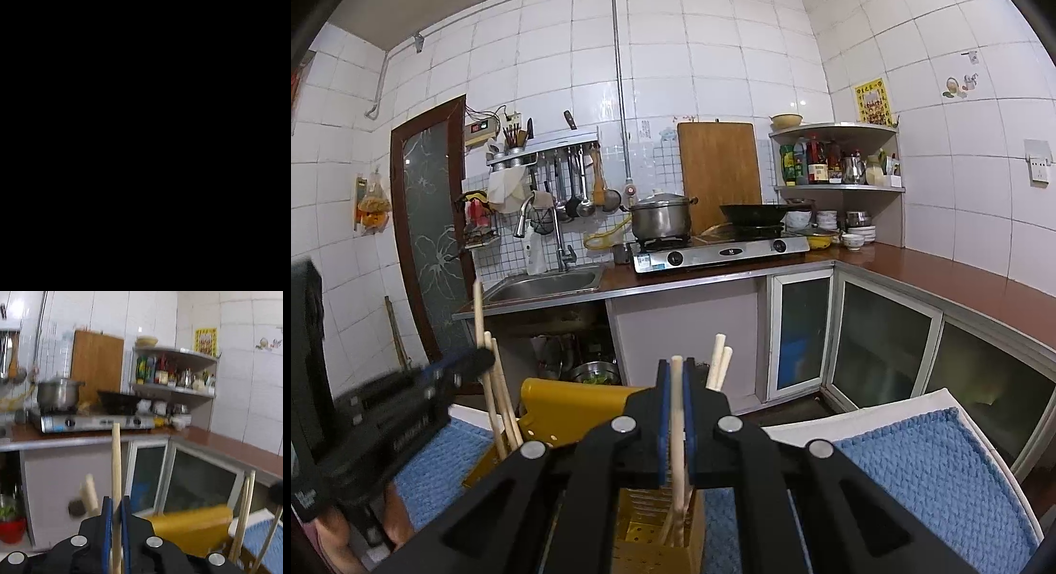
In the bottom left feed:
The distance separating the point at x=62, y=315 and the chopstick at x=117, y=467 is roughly 151 centimetres.
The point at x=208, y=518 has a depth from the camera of 16 centimetres.
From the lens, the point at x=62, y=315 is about 122 centimetres away.
